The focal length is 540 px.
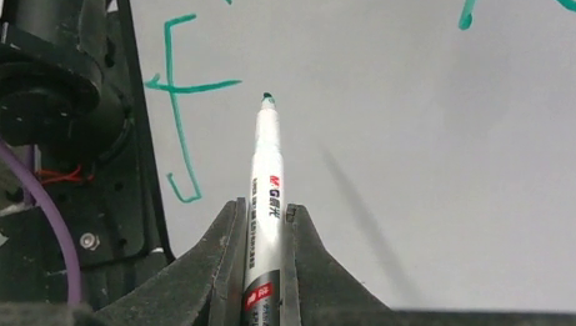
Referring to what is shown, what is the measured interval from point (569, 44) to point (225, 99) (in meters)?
0.132

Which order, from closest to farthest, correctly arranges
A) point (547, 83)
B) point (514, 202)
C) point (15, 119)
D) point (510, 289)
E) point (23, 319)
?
point (23, 319)
point (547, 83)
point (514, 202)
point (510, 289)
point (15, 119)

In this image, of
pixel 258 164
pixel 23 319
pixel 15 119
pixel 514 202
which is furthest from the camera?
pixel 15 119

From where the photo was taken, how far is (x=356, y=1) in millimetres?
187

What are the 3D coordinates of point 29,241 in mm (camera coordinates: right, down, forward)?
(-175, 53, 366)

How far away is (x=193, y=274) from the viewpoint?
0.096 metres

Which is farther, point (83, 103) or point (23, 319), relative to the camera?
point (83, 103)

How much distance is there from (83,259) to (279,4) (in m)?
0.235

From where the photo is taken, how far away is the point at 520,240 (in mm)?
230

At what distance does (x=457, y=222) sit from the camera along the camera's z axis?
23.5cm

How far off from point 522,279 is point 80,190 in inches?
11.02

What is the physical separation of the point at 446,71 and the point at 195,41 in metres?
0.099

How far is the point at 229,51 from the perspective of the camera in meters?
0.217

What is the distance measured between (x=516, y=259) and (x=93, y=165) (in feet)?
0.899

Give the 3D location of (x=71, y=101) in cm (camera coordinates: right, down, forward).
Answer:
(-11.3, -3.2, 28.2)

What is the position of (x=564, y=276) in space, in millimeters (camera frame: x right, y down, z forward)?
(120, 49, 235)

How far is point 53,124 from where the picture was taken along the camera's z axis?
0.975ft

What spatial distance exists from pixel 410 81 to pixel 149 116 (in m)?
0.124

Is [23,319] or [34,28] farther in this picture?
[34,28]

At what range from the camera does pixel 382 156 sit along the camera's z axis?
226mm

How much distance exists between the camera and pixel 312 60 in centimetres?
20.7

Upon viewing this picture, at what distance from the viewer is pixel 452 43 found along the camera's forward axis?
18.4 centimetres

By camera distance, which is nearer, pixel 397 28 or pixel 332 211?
pixel 397 28
